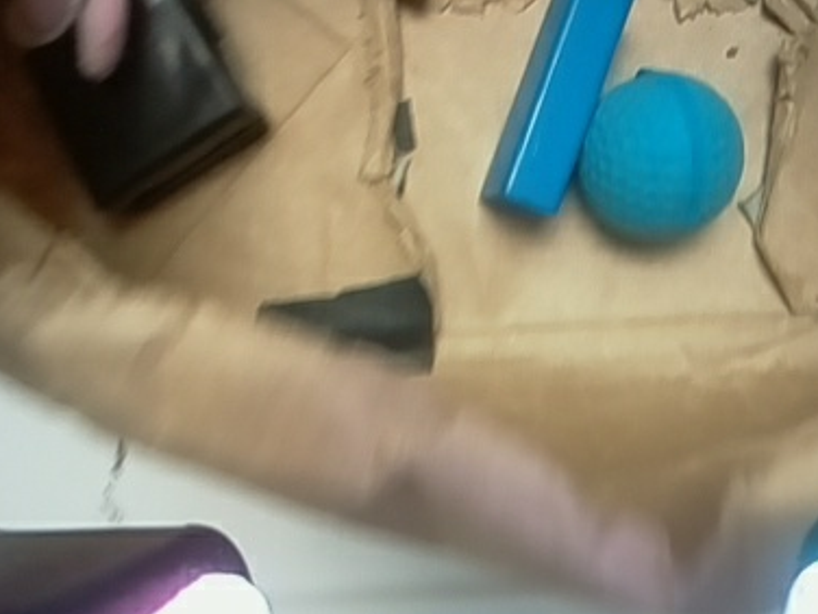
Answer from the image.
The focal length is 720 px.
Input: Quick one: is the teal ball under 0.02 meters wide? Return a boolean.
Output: false
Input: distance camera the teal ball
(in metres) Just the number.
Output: 0.164
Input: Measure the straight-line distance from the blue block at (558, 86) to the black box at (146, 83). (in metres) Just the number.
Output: 0.099
